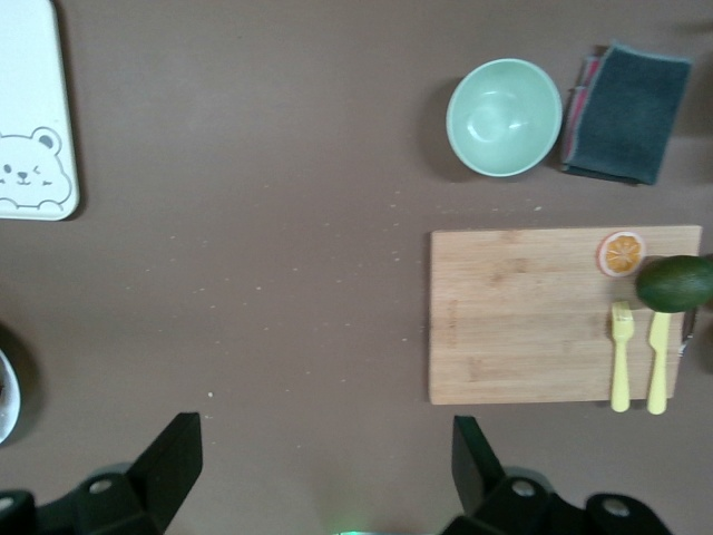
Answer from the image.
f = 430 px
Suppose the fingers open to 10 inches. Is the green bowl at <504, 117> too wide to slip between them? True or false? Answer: false
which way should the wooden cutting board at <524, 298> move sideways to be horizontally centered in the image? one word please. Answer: left
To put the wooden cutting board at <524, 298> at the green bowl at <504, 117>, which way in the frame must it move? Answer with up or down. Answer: up
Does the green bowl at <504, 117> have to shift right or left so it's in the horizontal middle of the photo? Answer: left
